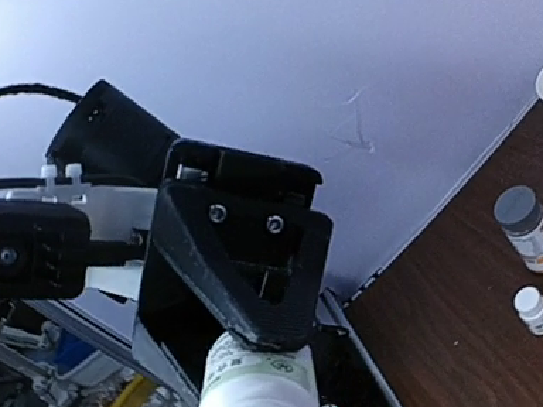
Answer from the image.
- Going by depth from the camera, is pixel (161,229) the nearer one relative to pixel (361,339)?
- yes
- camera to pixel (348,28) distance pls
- 64.7 cm
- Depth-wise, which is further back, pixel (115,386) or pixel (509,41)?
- pixel (115,386)
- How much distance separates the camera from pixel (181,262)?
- 14.7 cm
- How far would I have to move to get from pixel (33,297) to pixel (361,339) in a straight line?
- 58.0 cm
